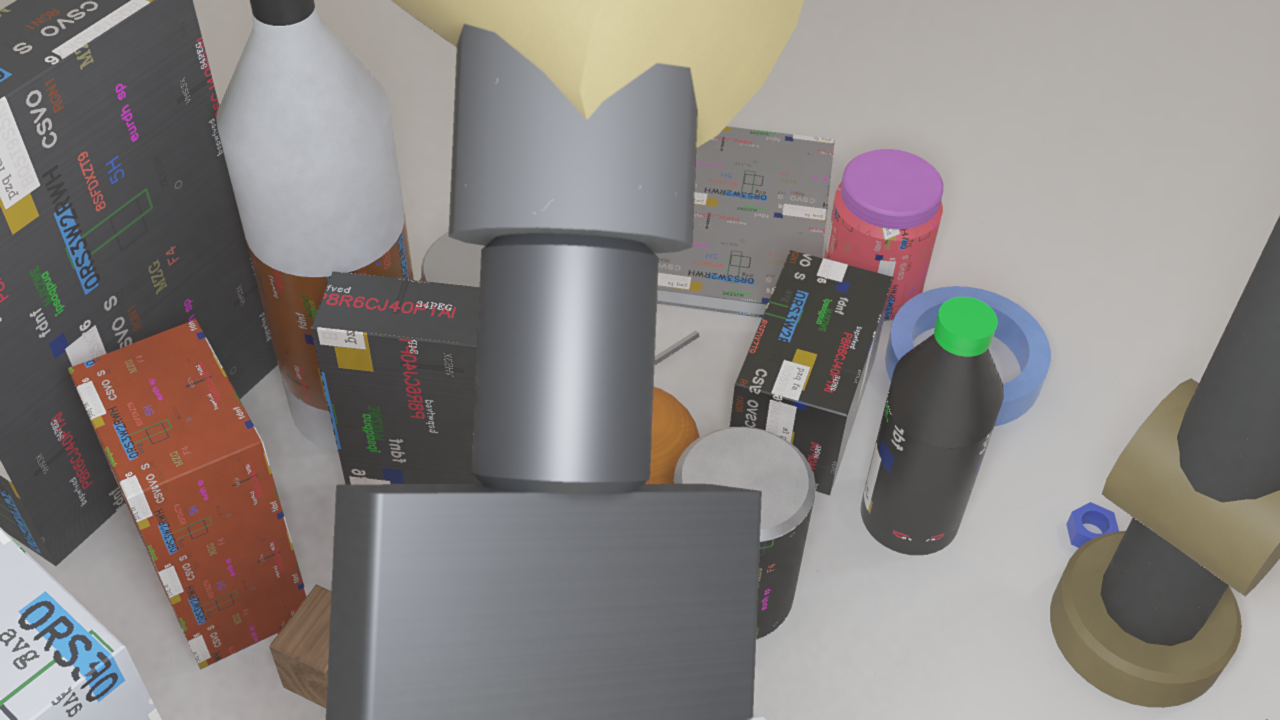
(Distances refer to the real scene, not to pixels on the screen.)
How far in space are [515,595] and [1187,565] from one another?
0.495 m

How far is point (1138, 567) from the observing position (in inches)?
28.51

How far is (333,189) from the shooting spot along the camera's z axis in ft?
2.326

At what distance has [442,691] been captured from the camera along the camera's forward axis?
298 millimetres

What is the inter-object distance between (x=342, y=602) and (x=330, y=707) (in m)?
0.024

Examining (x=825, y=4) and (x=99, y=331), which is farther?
(x=825, y=4)

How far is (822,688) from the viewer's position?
30.24 inches

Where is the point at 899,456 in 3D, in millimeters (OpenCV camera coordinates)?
(143, 53, 771)

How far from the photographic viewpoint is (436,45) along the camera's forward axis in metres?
1.145

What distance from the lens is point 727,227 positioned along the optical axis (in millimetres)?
989

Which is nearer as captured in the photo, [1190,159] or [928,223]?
[928,223]

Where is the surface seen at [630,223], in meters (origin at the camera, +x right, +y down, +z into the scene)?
(-0.002, -0.030, 0.305)

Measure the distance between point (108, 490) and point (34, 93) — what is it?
0.265 metres

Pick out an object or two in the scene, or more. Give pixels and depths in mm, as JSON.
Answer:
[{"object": "jar", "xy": [887, 220], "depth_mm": 879}, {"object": "nut", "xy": [1090, 517], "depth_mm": 841}]

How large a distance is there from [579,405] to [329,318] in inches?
16.24

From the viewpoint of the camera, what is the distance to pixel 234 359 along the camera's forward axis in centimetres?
86.8

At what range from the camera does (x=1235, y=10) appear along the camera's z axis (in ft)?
3.961

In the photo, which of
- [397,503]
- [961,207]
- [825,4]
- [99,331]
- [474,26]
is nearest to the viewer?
[397,503]
